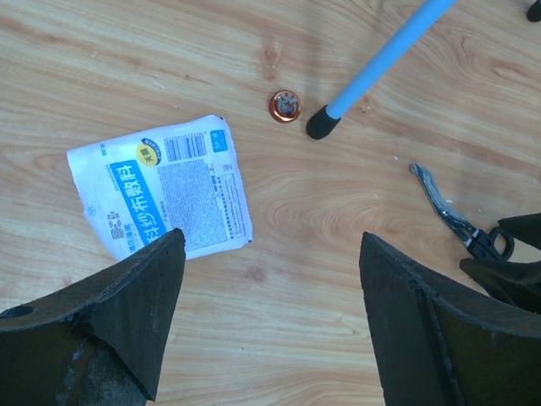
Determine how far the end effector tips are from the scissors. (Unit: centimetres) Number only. 29.2
